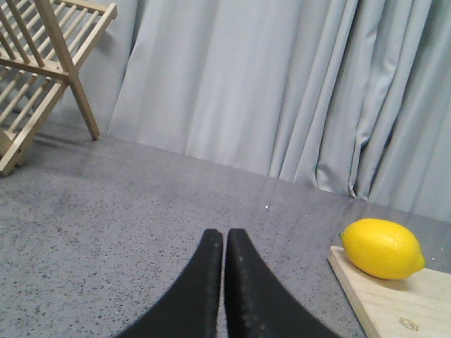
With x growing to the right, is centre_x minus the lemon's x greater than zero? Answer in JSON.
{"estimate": "no"}
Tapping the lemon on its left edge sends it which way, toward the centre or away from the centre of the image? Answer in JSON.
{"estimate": "away from the centre"}
